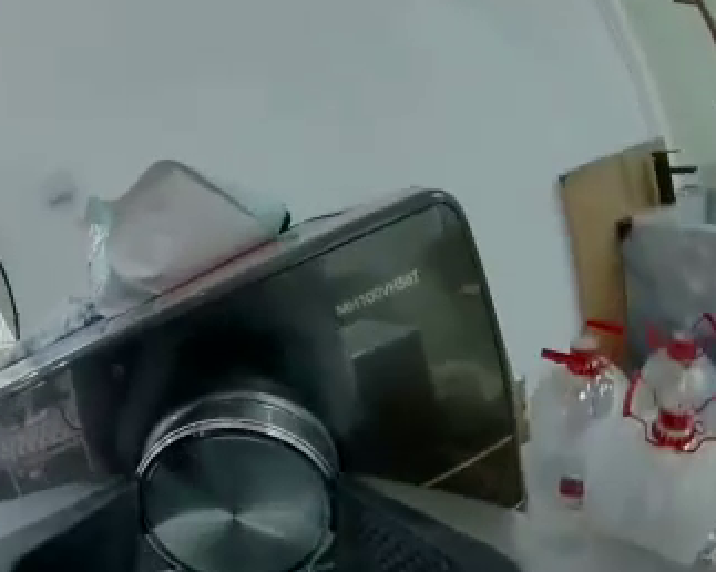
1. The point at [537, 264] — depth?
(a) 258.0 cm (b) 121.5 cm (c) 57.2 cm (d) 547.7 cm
(b)
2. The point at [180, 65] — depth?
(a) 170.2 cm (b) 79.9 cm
(b)
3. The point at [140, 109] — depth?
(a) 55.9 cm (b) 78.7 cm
(b)
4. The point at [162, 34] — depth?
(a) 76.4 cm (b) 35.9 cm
(a)
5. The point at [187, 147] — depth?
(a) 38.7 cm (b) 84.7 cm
(b)
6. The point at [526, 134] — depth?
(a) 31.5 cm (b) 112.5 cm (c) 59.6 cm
(b)
